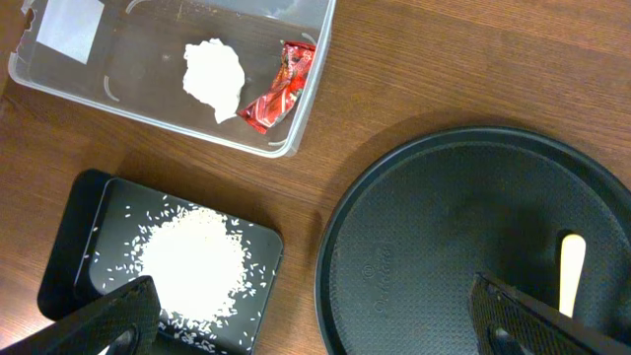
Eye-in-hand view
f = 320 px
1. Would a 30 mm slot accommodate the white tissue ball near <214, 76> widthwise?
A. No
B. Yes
A. No
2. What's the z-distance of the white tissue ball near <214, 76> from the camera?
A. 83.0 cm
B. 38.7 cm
B. 38.7 cm
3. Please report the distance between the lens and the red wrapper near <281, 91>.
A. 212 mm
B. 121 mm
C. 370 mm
C. 370 mm
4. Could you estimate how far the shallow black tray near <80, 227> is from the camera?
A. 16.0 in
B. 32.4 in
A. 16.0 in
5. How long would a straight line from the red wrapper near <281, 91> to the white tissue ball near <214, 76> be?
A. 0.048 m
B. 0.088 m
B. 0.088 m
